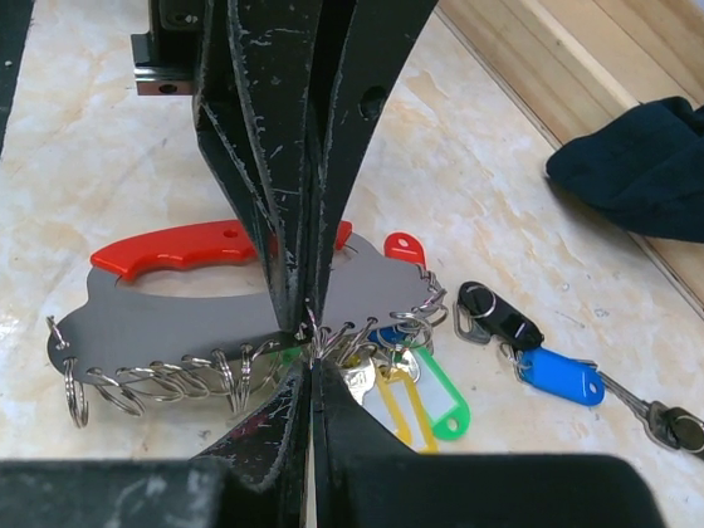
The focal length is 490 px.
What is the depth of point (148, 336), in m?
0.166
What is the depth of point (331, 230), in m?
0.152
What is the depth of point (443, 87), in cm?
35.0
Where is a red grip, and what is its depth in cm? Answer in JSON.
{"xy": [192, 245], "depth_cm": 20.9}
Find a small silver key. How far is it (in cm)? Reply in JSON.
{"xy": [650, 414], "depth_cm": 25.3}
